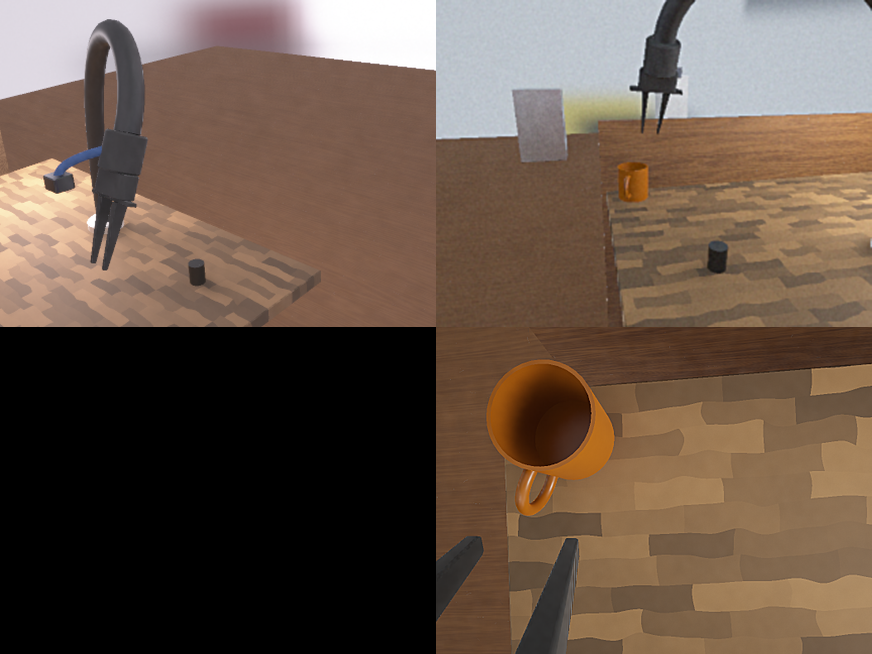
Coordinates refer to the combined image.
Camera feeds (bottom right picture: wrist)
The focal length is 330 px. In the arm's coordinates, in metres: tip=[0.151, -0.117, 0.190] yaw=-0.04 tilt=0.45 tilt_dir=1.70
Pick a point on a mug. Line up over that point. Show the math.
Mug: pixel (548, 427)
Spot straight below the gripper: (609, 520)
Offset right in the image ≈ -0.061 m
Offset up in the image ≈ 0.087 m
Image right, in the arm's axes = (cos(yaw), sin(yaw)) = (cos(-0.04), sin(-0.04)) = (0.999, -0.040)
Image up, in the arm's axes = (-sin(yaw), cos(yaw)) = (0.040, 0.999)
Move = offset right × image right + offset up × image up = -0.061 × (0.999, -0.040) + 0.087 × (0.040, 0.999) = (-0.057, 0.089) m
Goal = tip + move = (0.151, -0.117) + (-0.057, 0.089) = (0.094, -0.028) m
Length of the move = √((-0.057)² + 0.089²) = 0.106 m
Already lined up (within 0.02 m)? 0.106 ≥ 0.02, so no
